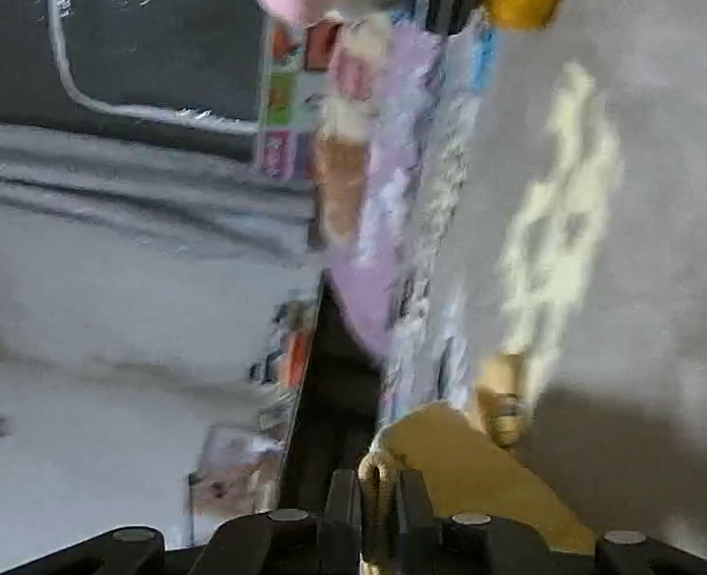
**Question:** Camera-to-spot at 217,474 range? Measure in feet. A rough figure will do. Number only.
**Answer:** 7

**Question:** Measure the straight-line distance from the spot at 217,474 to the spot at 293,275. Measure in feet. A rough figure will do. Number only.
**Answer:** 2

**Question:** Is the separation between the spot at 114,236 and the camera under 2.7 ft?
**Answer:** No

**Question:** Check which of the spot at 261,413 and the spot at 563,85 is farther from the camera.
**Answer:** spot at 261,413

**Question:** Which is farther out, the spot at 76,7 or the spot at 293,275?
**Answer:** spot at 293,275

